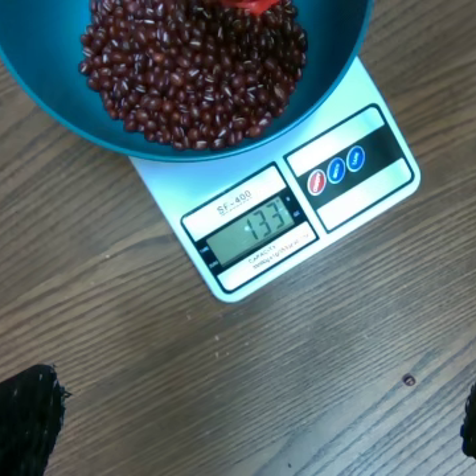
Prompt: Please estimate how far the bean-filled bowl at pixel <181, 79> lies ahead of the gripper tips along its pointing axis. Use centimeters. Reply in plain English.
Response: Approximately 16.3 cm.

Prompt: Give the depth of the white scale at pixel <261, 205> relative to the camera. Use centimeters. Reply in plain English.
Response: Roughly 26.3 cm.

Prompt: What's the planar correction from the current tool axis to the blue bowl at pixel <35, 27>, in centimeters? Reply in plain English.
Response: 11.4 cm to the left and 7.4 cm up should do it.

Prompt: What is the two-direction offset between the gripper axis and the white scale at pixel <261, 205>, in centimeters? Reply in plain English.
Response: Aligning the claw with the white scale at pixel <261, 205> in the gripper's frame takes 0.7 cm to the left and 2.5 cm down.

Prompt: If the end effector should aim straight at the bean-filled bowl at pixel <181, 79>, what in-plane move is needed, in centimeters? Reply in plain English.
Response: Shift it 4.6 cm to the left and 4.9 cm up.

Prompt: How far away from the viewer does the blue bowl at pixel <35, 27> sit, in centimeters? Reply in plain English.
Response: Around 20.5 cm.

